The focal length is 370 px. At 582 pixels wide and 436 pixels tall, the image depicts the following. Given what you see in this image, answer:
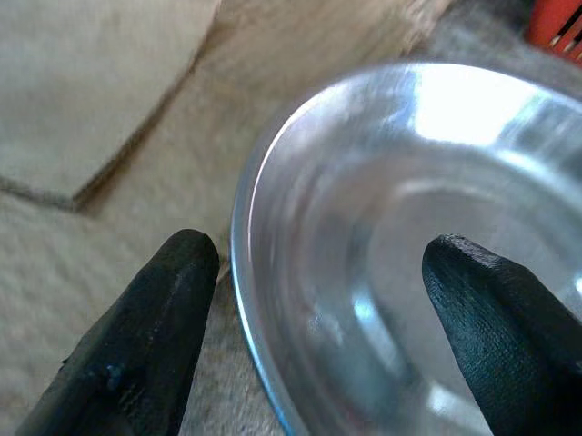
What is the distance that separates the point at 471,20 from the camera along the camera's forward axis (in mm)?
230

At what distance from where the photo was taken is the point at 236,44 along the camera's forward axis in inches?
6.63

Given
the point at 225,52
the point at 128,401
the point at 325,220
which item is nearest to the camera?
the point at 128,401

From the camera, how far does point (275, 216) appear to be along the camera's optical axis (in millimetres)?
119

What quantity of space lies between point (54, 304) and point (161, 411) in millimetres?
52

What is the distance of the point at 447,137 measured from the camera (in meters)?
0.157

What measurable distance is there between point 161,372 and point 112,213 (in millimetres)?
65

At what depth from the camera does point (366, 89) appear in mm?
135

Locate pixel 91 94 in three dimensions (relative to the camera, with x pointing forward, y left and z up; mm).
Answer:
(132, 72, 43)

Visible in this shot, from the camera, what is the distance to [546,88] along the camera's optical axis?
0.478ft

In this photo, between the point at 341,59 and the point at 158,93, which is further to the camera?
the point at 341,59

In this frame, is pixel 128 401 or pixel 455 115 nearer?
pixel 128 401

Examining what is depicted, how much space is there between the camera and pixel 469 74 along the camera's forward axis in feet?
0.481

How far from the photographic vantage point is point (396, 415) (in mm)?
103

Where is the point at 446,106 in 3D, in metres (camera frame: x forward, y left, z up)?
(0.151, -0.065, 0.044)

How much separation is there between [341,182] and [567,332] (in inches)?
3.60

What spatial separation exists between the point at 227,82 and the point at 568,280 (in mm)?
154

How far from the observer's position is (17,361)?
88mm

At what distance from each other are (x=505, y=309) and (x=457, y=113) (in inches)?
4.25

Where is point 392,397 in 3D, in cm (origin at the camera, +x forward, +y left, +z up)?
(10.5, -3.0, -5.3)

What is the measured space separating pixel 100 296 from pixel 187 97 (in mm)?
83

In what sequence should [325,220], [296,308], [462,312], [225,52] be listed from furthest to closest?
[225,52], [325,220], [296,308], [462,312]

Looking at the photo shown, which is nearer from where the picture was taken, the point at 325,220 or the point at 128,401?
the point at 128,401
